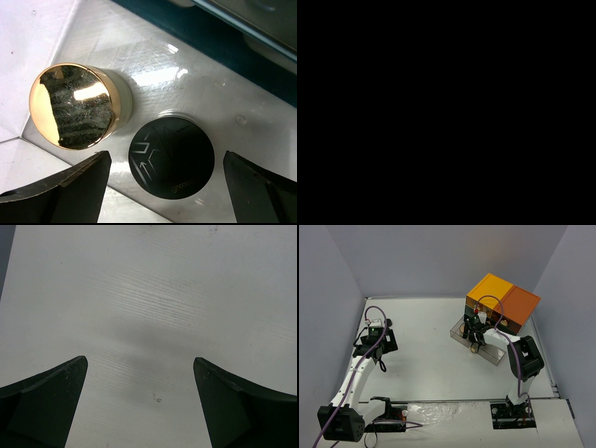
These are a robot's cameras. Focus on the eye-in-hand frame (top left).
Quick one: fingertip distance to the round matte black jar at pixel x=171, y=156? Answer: approx 0.004 meters
